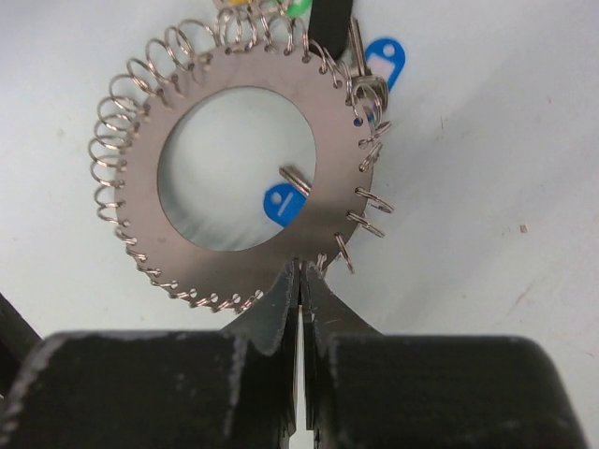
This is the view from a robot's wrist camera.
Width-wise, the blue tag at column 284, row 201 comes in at 2.1cm.
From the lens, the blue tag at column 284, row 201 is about 20.2cm away.
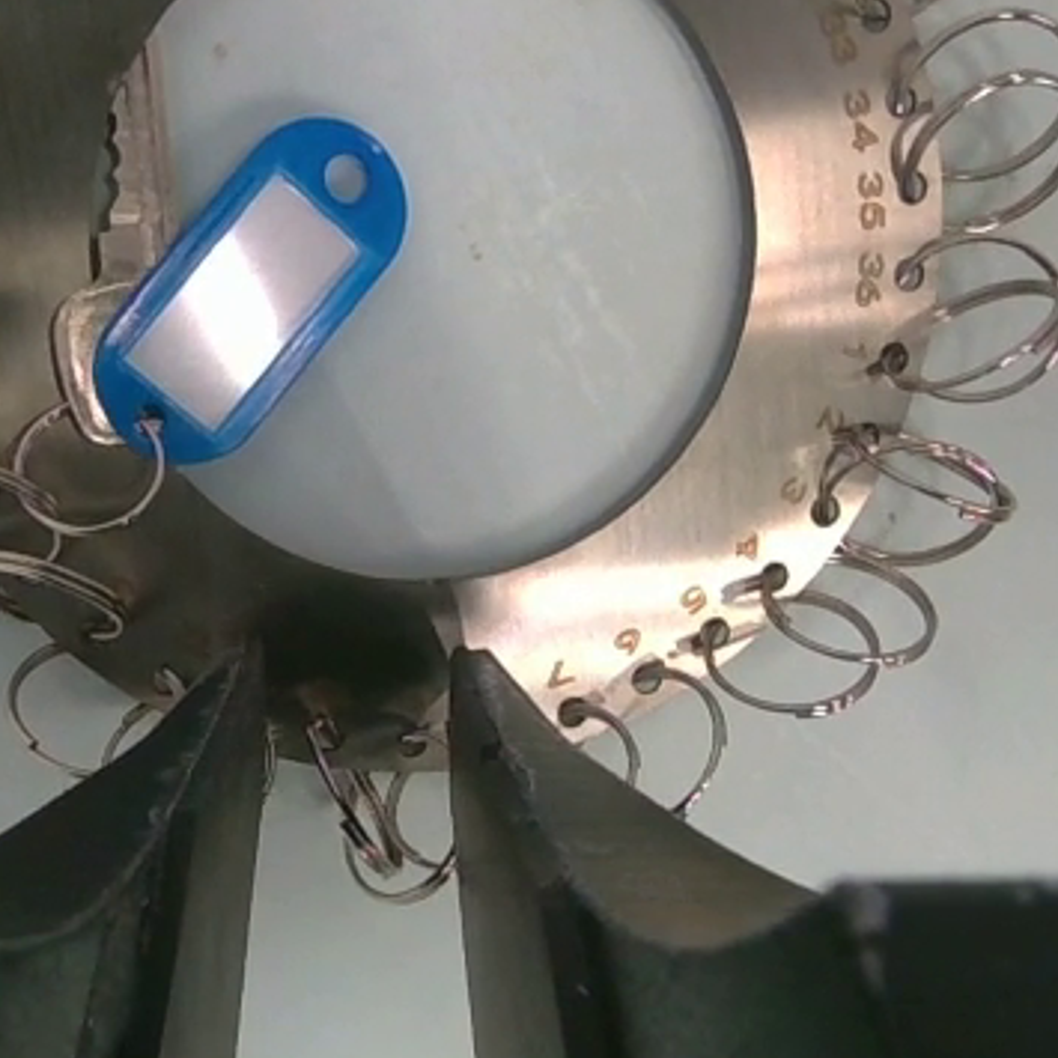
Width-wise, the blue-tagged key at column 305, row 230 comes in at 2.1cm.
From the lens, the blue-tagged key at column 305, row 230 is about 13.9cm away.
